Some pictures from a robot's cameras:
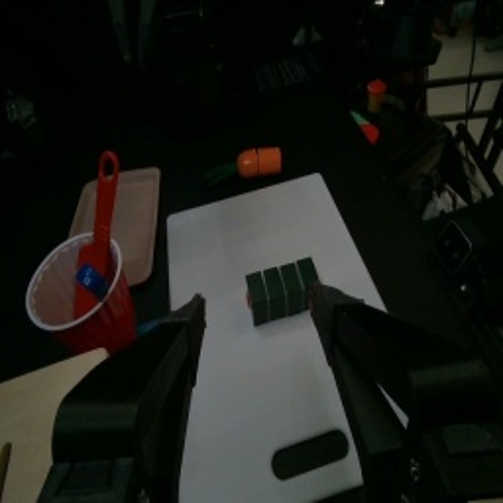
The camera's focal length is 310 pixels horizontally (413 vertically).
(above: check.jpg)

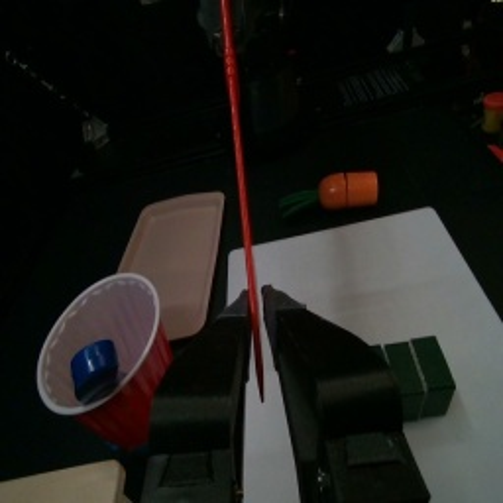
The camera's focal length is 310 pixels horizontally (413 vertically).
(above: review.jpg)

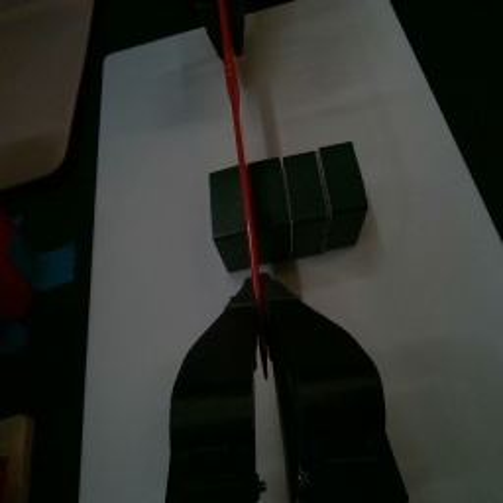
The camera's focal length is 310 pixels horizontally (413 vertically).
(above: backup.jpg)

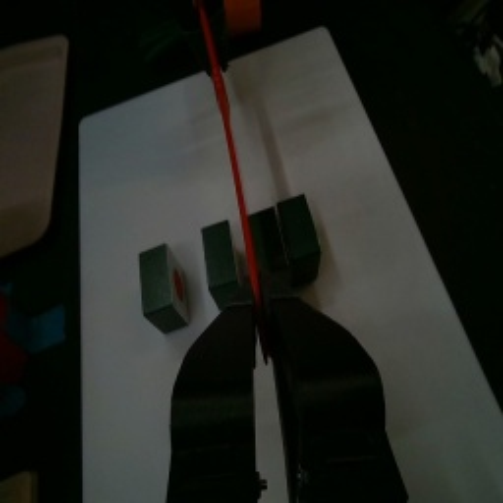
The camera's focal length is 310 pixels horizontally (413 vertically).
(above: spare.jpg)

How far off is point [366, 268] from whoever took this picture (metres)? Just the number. 0.226
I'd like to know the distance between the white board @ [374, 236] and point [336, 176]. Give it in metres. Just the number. 0.048
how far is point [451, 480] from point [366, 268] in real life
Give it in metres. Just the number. 0.109
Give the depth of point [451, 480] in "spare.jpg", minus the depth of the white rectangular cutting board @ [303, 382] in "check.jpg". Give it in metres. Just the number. -0.170
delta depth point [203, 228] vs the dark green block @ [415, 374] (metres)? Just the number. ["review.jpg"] 0.225
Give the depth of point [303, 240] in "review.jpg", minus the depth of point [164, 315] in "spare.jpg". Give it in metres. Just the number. 0.202
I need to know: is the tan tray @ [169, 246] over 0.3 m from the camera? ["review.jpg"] yes
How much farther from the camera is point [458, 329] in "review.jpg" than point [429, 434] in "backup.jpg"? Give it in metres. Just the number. 0.131
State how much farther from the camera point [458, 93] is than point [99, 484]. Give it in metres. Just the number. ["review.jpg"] 0.387
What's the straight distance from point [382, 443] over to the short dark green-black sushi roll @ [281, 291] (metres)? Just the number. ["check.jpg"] 0.271
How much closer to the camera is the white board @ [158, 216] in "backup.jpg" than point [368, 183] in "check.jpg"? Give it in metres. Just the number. 0.287
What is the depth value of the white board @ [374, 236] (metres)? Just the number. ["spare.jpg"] 0.232
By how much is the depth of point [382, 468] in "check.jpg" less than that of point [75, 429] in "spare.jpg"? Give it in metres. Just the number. 0.119
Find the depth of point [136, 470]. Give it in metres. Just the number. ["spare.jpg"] 0.205
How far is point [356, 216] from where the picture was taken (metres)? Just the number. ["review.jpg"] 0.415
